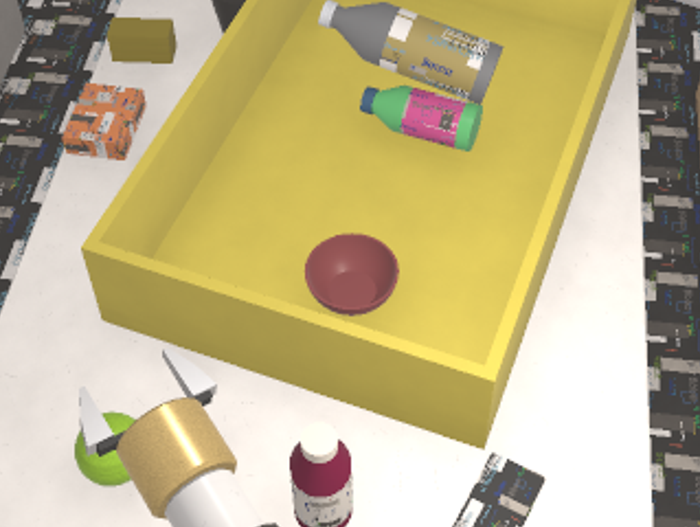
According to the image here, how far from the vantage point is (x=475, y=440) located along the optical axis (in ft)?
3.632

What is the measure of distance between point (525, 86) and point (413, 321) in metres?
0.359

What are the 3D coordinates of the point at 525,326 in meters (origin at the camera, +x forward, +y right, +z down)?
(1.174, 0.171, 0.061)

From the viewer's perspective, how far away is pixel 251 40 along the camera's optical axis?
4.369 ft

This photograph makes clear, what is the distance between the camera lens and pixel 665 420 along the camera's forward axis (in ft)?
6.420

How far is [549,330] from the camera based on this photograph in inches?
46.94

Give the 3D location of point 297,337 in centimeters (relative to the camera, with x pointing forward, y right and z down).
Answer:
(108.5, -4.8, 6.6)

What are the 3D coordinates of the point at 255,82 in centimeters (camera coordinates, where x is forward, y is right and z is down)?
(138.5, -11.1, -21.2)

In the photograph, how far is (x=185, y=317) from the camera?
1.135m

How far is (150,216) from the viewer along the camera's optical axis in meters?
1.209

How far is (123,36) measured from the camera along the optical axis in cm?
139.5

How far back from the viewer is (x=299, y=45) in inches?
56.68

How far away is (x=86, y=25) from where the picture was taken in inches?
100.10
